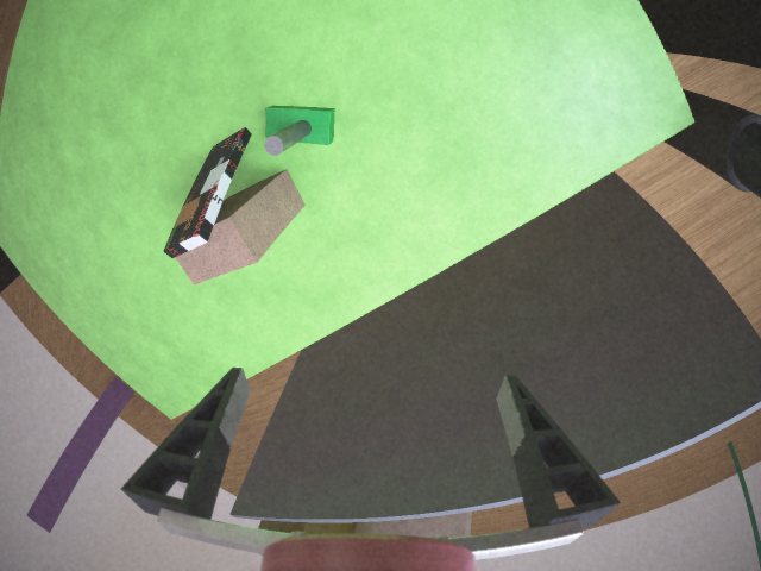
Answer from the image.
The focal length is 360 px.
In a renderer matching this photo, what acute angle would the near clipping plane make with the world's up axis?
approx. 52 deg
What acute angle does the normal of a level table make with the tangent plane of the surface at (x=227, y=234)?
approx. 90 deg
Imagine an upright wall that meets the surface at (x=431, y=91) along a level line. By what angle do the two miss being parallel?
approx. 90 deg
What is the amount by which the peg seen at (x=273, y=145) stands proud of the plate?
approx. 6.5 cm
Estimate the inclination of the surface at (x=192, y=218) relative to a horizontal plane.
approx. 67 deg
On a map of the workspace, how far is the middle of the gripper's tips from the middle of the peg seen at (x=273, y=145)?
approx. 12.5 cm
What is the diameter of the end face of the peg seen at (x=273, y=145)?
approx. 1.7 cm
